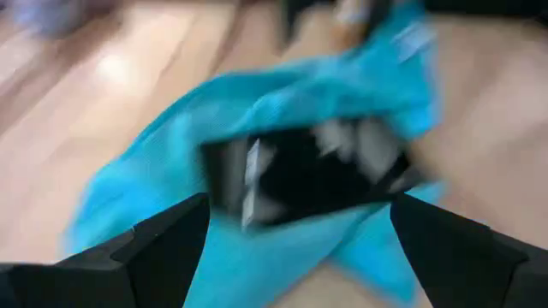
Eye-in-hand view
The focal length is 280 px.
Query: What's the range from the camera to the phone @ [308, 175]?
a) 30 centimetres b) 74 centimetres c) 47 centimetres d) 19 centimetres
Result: d
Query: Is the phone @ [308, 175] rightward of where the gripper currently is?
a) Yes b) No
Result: a
